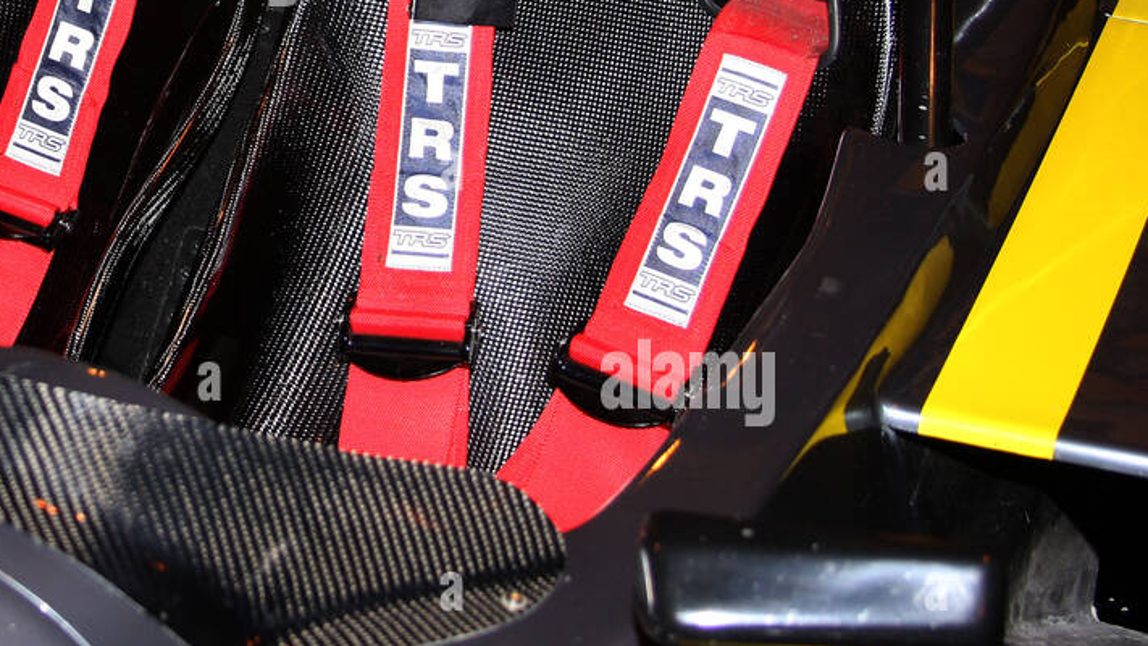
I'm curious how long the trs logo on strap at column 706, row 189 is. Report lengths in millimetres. 206 mm
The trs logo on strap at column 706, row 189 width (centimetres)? 4.9 cm
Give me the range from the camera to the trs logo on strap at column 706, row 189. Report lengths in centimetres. 223.9 cm
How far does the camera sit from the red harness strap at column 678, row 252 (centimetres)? 224.2 cm
